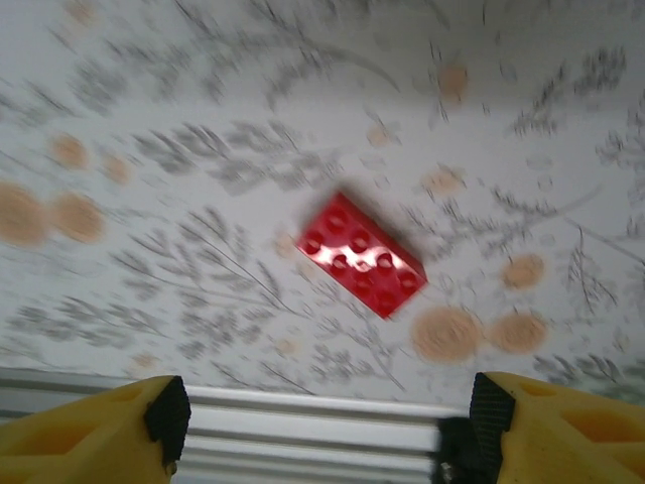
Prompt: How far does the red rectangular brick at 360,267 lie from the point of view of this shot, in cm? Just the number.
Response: 19.6

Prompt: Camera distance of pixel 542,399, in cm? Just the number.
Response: 7.4

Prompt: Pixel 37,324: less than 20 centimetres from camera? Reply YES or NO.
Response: NO.

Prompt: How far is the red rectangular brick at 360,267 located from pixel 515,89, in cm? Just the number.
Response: 10.9

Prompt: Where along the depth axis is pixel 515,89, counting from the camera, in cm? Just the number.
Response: 17.7

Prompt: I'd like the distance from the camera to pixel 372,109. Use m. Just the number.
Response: 0.186

